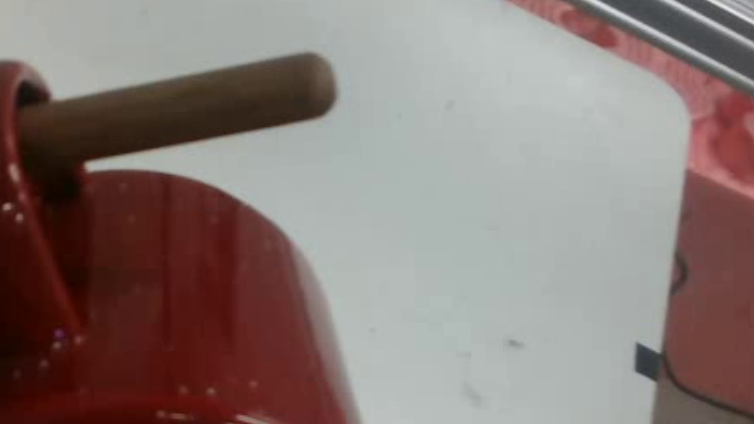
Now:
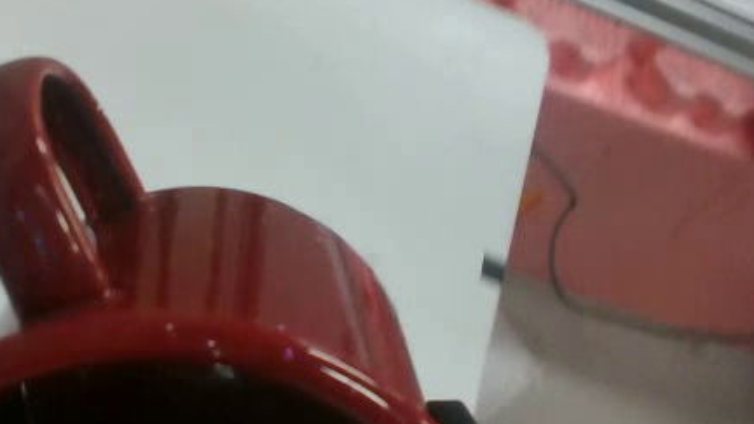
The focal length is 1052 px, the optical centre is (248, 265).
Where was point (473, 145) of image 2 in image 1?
[616, 214]
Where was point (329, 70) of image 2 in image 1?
[461, 119]
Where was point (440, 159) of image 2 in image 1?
[582, 228]
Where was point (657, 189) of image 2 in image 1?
[731, 258]
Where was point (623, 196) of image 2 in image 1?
[694, 262]
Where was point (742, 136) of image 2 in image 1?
out of view
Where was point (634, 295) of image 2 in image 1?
[687, 364]
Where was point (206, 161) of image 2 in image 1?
[333, 213]
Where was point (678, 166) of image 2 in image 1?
out of view
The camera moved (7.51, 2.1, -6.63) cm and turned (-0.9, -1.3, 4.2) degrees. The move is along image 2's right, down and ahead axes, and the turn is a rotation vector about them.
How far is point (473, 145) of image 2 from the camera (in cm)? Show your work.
In image 1: (616, 214)
Lens distortion: small
With the camera's turn undone = (616, 214) rotated by (0.9, 1.3, -4.2) degrees = (638, 169)
Parallax in x = 638 - 473 = 165 px
Pixels from centre = 638 - 248 = 390 px
Depth = (focal length * move right - pixels from centre * move ahead) / parallax = (1052 * 7.51 - 390 * (-6.63)) / 165 = (7900.52 - (-2585.7)) / 165 = 10486.22 / 165 = 63.6 cm
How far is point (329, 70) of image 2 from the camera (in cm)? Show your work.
In image 1: (461, 119)
Lens distortion: small
With the camera's turn undone = (461, 119) rotated by (0.9, 1.3, -4.2) degrees = (475, 85)
Parallax in x = 475 - 329 = 146 px
Pixels from centre = 475 - 248 = 227 px
Depth = (focal length * move right - pixels from centre * move ahead) / parallax = (1052 * 7.51 - 227 * (-6.63)) / 146 = (7900.52 - (-1505.01)) / 146 = 9405.53 / 146 = 64.4 cm
